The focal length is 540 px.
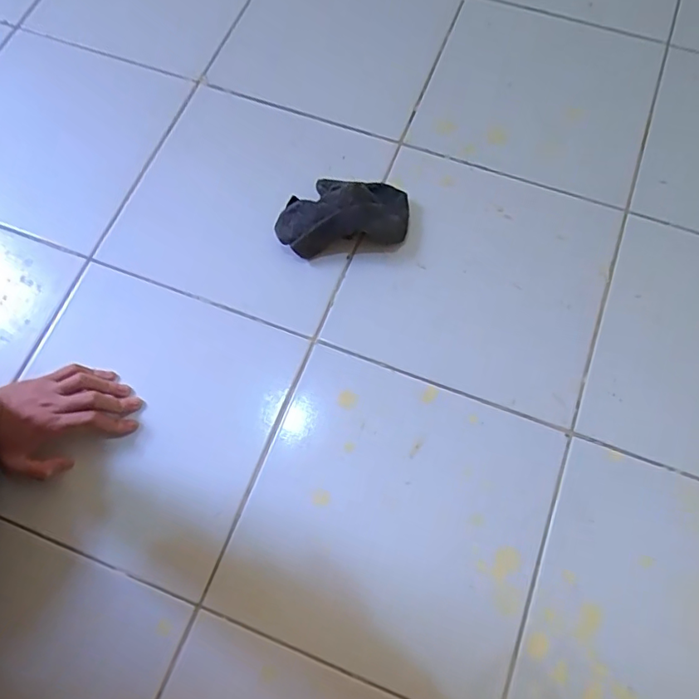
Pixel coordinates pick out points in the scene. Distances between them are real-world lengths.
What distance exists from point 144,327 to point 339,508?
312 millimetres

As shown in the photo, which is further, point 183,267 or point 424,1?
point 424,1

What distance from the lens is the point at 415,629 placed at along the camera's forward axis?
20.28 inches

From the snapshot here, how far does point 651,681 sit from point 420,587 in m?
0.221

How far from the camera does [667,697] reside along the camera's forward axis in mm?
486

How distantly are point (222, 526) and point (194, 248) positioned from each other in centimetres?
34.1

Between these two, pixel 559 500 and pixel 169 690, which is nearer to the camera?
pixel 169 690

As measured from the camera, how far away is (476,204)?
26.37 inches

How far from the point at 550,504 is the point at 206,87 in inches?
27.33

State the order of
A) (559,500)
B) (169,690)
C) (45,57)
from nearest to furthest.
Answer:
(169,690) < (559,500) < (45,57)

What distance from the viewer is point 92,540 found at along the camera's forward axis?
1.787ft

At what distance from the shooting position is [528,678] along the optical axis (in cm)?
49.6

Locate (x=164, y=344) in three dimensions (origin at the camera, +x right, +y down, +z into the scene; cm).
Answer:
(-21.6, -0.5, 62.6)

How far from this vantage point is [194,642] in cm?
50.9

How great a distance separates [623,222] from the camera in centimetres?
65.0

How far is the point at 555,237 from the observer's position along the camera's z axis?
0.657 m

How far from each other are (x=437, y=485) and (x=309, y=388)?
173mm

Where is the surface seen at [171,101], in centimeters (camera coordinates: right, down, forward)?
(-25.3, -35.1, 75.8)

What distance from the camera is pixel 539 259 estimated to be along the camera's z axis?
649 millimetres

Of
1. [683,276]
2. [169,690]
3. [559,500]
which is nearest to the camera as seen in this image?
[169,690]

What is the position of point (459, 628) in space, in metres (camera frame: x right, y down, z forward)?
(0.105, 0.266, 0.511)

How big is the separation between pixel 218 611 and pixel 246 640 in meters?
0.038
